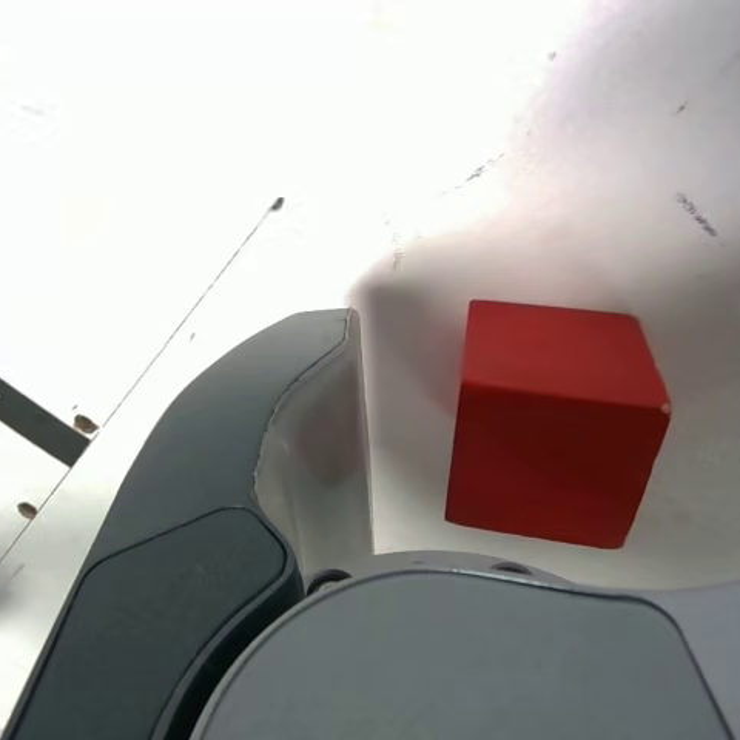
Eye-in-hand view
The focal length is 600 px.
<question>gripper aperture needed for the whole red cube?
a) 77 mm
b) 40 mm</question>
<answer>b</answer>
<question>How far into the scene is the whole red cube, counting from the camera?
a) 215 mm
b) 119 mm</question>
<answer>b</answer>
